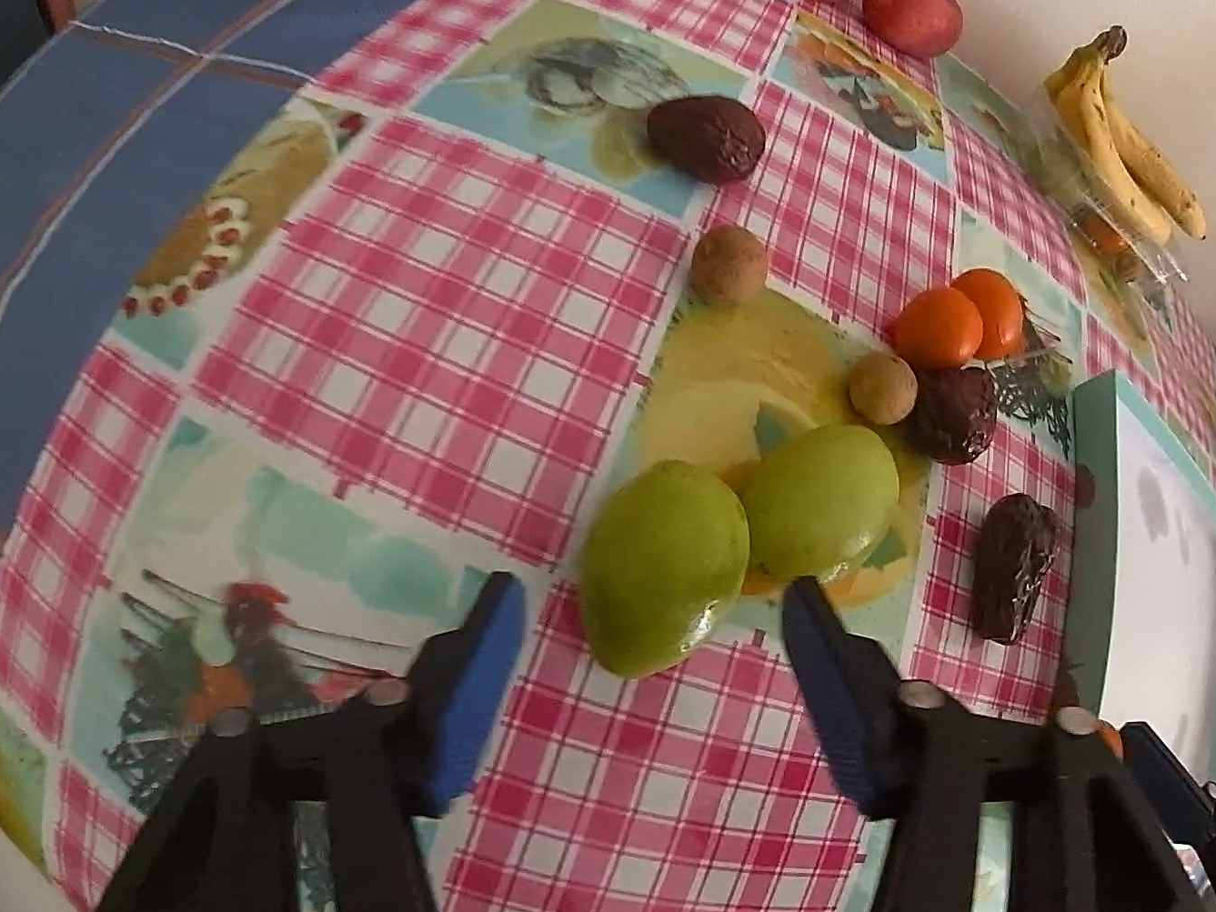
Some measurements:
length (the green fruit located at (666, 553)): 2 inches
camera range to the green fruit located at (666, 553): 5 inches
